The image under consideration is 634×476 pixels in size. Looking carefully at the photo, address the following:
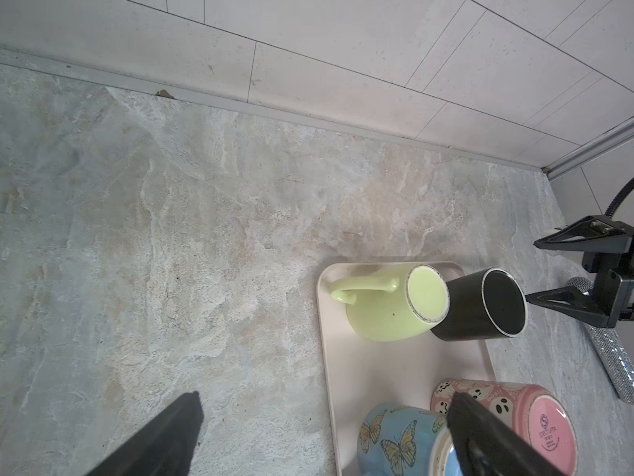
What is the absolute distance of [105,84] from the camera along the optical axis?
0.329 m

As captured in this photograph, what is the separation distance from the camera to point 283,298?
1.027ft

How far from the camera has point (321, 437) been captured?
27.6 centimetres

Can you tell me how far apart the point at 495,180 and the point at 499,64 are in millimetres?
235

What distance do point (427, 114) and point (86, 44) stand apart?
1.637ft

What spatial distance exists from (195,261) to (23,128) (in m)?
0.202

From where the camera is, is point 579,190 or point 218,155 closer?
point 218,155

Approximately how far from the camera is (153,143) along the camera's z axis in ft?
1.054

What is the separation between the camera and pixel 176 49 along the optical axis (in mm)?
349

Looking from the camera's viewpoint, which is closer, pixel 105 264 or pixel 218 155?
pixel 105 264

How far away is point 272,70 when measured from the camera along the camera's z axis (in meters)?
0.386

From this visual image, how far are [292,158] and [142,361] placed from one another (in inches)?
11.17

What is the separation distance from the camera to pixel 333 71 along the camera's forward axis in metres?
0.400

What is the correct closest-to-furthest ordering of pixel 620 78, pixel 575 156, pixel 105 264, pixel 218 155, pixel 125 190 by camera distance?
pixel 105 264, pixel 125 190, pixel 218 155, pixel 620 78, pixel 575 156

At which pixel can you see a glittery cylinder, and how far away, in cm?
(616, 357), 46.8 cm

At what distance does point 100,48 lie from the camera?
0.334 metres

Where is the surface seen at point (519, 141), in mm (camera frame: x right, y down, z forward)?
(456, -201, 589)

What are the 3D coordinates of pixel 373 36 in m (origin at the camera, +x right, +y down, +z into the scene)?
(0.076, -0.250, 0.362)
